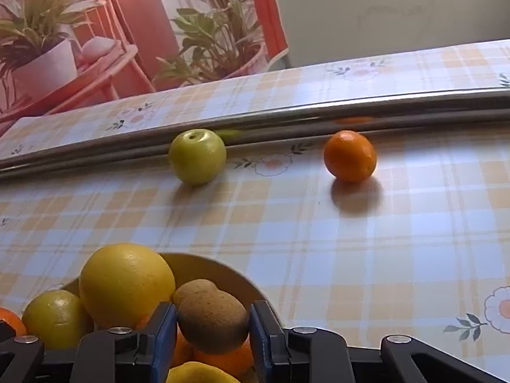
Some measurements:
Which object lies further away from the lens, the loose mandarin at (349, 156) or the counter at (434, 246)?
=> The loose mandarin.
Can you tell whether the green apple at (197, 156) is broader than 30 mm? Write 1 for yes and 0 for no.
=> 1
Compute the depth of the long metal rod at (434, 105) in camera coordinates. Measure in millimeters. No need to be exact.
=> ~297 mm.
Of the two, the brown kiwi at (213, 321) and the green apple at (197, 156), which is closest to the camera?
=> The brown kiwi.
